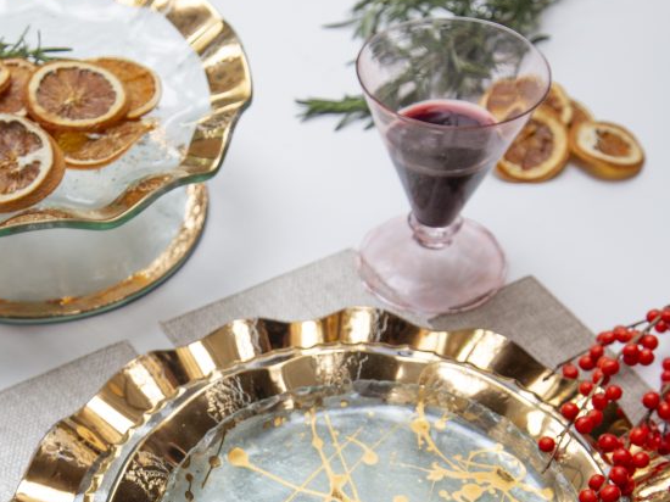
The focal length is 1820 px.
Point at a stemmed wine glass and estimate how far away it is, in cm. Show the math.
Pixel: (445, 154)
Edges: (422, 318), (462, 17)
Size in pixels = sqrt((462 - 422)^2 + (318 - 17)^2) = 304 px
Actual size ≈ 16.7 cm
Depth = focal length * actual size / size in pixels = 1820 * 16.7 / 304 = 100.0 cm
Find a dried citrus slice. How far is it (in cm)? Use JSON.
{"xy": [3, 161], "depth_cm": 94.7}
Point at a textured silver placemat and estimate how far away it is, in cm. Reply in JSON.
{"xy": [303, 291], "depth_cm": 100.9}
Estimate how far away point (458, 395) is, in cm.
89.7
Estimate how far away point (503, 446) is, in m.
0.885
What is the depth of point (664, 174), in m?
1.083
